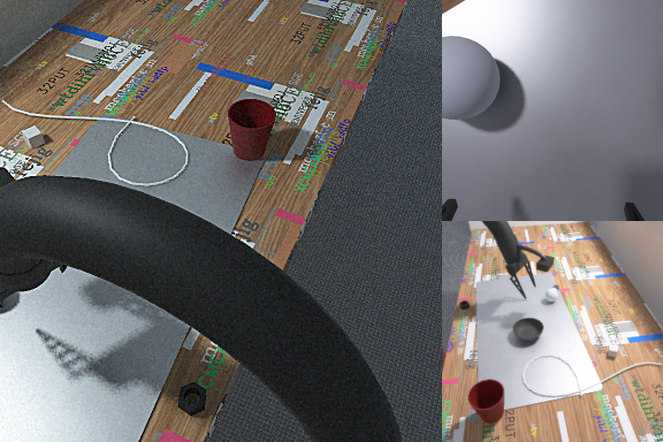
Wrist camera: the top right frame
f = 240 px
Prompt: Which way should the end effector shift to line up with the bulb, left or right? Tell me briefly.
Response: Left, judging by the image.

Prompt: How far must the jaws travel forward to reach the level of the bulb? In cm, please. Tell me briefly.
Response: Something like 2.9 cm.

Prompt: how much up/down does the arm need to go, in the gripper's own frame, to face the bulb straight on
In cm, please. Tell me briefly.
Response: About 5.4 cm up.

